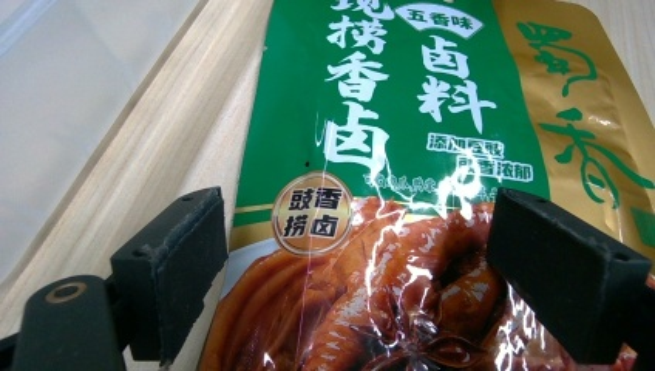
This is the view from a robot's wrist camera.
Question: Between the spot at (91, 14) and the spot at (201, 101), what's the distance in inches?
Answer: 2.3 in

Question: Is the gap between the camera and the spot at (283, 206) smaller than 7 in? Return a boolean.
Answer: true

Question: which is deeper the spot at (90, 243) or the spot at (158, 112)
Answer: the spot at (158, 112)

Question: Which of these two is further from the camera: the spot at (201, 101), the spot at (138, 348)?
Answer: the spot at (201, 101)

